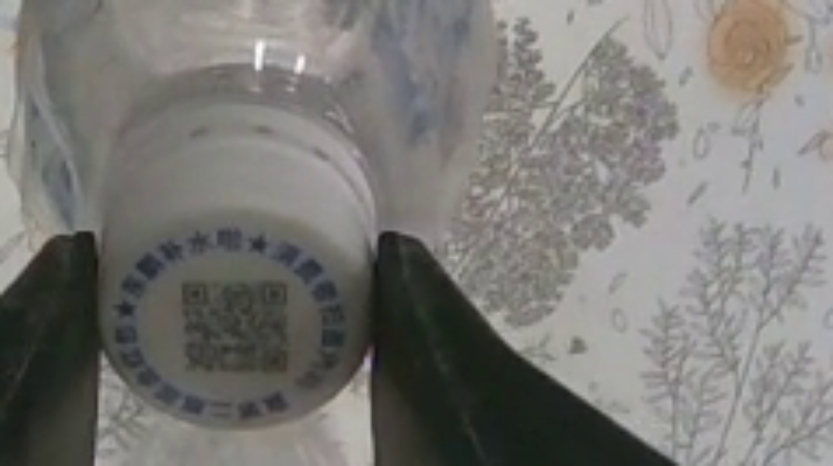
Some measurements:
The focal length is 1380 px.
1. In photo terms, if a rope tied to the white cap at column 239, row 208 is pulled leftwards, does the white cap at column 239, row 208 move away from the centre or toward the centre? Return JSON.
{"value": "away from the centre"}
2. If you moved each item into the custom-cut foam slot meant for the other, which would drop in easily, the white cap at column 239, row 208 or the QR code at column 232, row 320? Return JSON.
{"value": "the QR code"}
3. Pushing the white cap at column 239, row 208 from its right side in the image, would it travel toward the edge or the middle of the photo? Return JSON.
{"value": "the edge"}
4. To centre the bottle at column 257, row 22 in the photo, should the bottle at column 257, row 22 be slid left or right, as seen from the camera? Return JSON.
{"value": "right"}
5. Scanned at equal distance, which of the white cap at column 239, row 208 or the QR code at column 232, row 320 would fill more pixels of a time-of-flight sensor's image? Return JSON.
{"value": "the white cap"}
